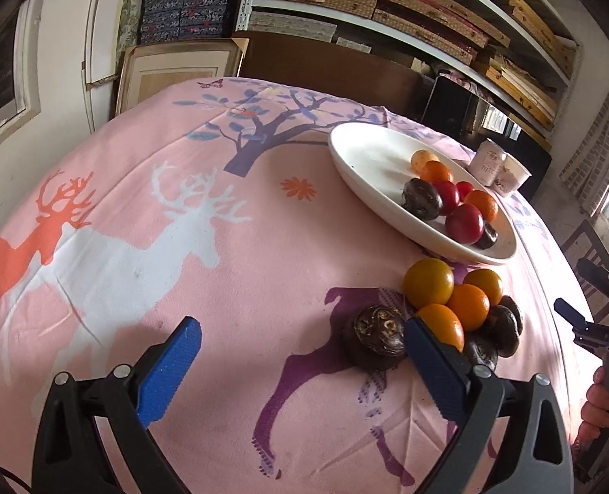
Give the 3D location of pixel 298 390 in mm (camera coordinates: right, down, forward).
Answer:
(-3, 73, 112)

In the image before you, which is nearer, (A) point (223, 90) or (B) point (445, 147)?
(A) point (223, 90)

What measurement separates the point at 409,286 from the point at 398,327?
0.040 m

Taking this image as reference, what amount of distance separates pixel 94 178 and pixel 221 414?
0.223 metres

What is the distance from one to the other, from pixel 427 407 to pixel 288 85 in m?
1.185

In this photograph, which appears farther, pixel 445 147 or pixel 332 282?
pixel 445 147

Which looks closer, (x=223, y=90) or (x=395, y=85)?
(x=223, y=90)

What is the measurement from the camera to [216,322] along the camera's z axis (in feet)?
0.412

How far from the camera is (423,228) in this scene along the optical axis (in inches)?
6.48

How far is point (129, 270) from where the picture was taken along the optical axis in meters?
0.127

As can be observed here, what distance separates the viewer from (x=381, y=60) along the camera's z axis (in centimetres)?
84.7

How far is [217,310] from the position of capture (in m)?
0.131

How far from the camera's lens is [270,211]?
0.192 meters

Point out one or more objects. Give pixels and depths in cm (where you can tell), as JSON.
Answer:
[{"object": "white plate", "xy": [370, 154], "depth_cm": 29.7}, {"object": "wooden chair", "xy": [589, 247]}]

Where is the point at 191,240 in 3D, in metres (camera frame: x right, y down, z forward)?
(-0.076, -0.004, 0.155)

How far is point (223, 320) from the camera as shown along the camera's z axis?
5.01 inches

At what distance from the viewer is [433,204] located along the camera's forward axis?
19.1 cm

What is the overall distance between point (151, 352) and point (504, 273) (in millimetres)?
329
